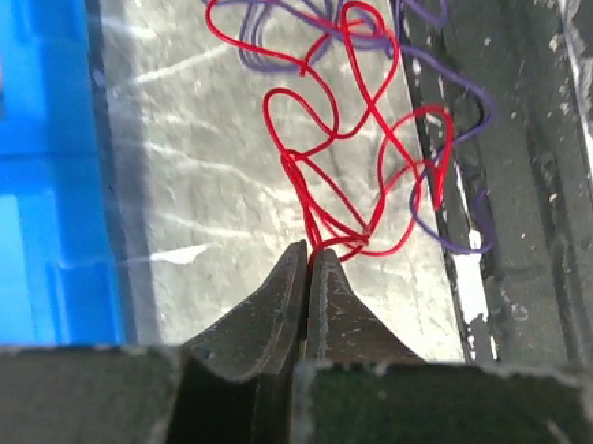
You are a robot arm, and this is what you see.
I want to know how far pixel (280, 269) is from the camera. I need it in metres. 0.125 m.
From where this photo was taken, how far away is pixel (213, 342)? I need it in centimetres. 8.5 cm.
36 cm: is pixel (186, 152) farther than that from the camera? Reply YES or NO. NO.
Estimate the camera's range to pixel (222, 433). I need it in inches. 2.0 in.
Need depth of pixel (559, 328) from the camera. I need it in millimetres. 218 mm.
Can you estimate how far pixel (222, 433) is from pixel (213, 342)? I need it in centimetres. 3.4 cm.
